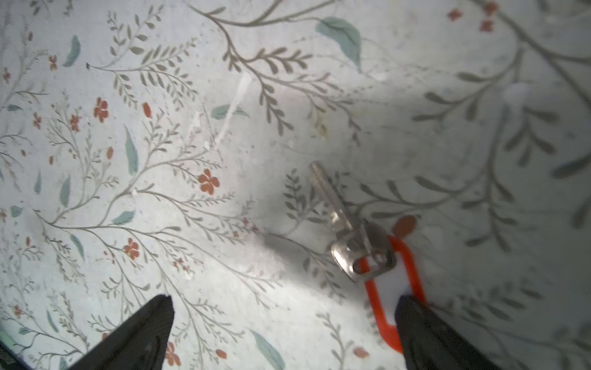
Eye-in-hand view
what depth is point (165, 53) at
13.0 centimeters.
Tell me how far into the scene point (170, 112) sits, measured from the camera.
13.4 centimeters.
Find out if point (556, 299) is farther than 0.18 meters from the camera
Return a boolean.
False
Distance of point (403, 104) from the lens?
9.2 centimeters.
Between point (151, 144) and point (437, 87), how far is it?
15.6 centimeters.
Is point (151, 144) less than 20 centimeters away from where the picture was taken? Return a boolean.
True
